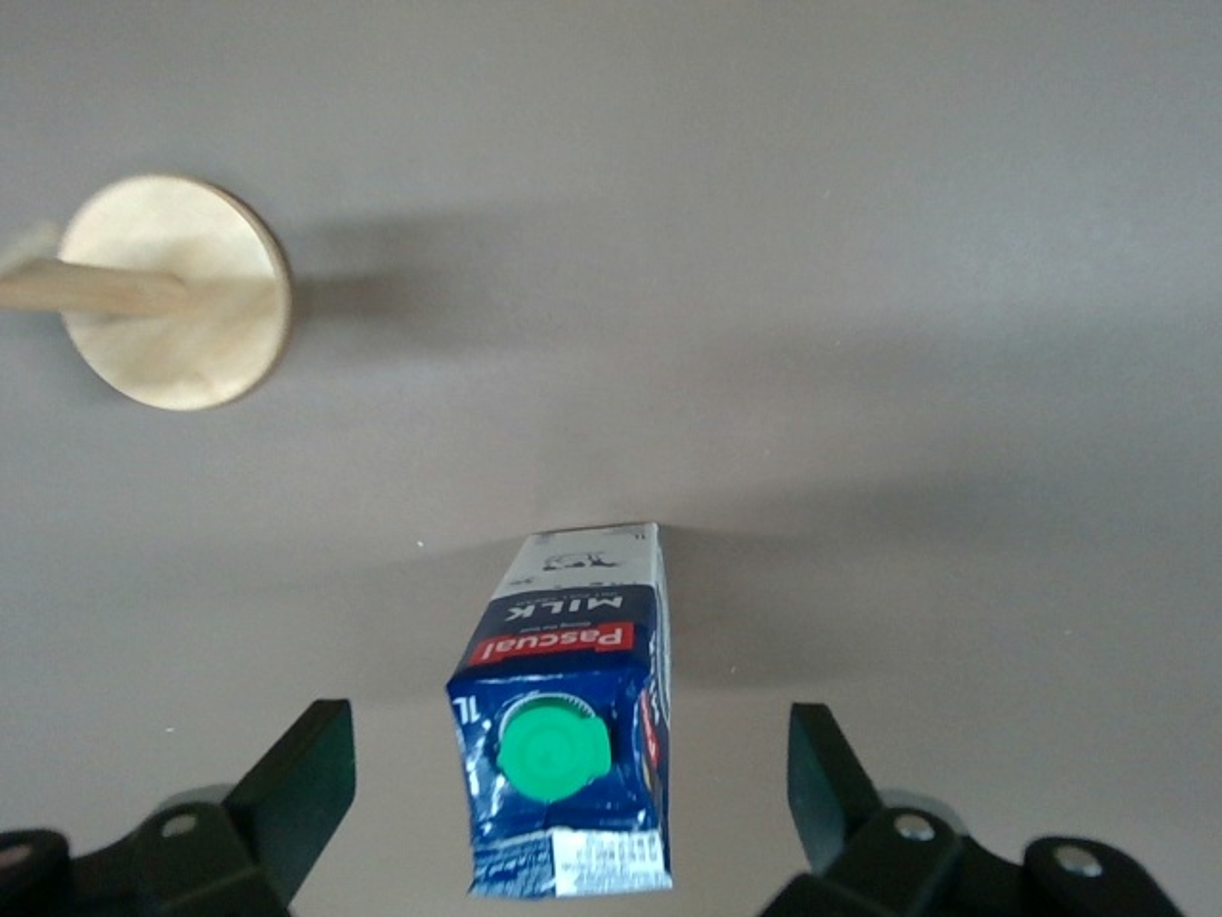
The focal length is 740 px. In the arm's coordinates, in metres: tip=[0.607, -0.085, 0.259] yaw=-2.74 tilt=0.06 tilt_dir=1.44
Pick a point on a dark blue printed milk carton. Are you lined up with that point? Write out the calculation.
Dark blue printed milk carton: pixel (558, 688)
Spot straight below the gripper: (613, 511)
Error right in the picture ≈ -0.011 m
Error up in the picture ≈ -0.019 m
Picture right, in the arm's axes = (cos(yaw), sin(yaw)) = (cos(-2.74), sin(-2.74)) = (-0.920, -0.391)
Picture up, in the arm's axes = (-sin(yaw), cos(yaw)) = (0.391, -0.920)
Move = error right · picture right + error up · picture up = -0.011 · (-0.920, -0.391) + (-0.019) · (0.391, -0.920) = (0.003, 0.022) m
New position = tip + move = (0.607, -0.085) + (0.003, 0.022) = (0.610, -0.063) m
Length of the move = √(0.003² + 0.022²) = 0.022 m
Lined up (within 0.02 m)? 0.022 ≥ 0.02, so no
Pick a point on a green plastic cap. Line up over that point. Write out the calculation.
Green plastic cap: pixel (554, 740)
Spot straight below the gripper: (613, 511)
Error right in the picture ≈ -0.012 m
Error up in the picture ≈ -0.034 m
Picture right, in the arm's axes = (cos(yaw), sin(yaw)) = (cos(-2.74), sin(-2.74)) = (-0.920, -0.391)
Picture up, in the arm's axes = (-sin(yaw), cos(yaw)) = (0.391, -0.920)
Move = error right · picture right + error up · picture up = -0.012 · (-0.920, -0.391) + (-0.034) · (0.391, -0.920) = (-0.002, 0.036) m
New position = tip + move = (0.607, -0.085) + (-0.002, 0.036) = (0.605, -0.049) m
Length of the move = √((-0.002)² + 0.036²) = 0.036 m
Already lined up (within 0.02 m)? 0.036 ≥ 0.02, so no
